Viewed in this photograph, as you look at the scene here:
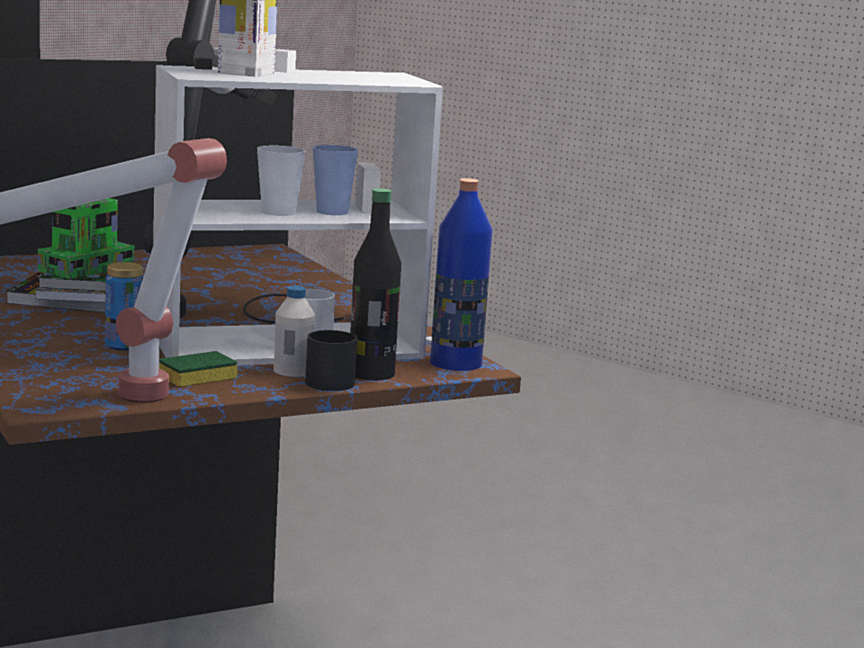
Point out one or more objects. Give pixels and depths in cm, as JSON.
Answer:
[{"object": "jar", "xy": [120, 297], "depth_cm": 240.6}, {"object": "bottle", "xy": [376, 295], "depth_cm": 233.1}]

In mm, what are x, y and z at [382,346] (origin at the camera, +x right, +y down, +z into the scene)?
(-79, 36, 2356)

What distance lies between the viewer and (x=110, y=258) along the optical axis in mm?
2709

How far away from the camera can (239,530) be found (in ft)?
11.322

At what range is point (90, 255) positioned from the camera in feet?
8.751

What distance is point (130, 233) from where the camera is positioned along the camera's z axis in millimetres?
3141

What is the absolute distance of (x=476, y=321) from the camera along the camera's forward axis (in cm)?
243.8

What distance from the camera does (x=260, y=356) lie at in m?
2.418

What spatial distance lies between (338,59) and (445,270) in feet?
12.798

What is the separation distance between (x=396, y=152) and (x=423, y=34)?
3532 millimetres

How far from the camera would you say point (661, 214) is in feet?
18.047

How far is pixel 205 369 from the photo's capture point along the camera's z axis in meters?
2.289

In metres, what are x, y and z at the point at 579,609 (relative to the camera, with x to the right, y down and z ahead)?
(0.359, 0.697, 3.616)

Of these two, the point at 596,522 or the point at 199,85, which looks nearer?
the point at 199,85

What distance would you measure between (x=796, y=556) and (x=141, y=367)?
2.388m

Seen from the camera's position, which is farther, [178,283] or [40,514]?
[40,514]

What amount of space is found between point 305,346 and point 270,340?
176mm

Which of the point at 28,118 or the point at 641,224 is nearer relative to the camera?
the point at 28,118
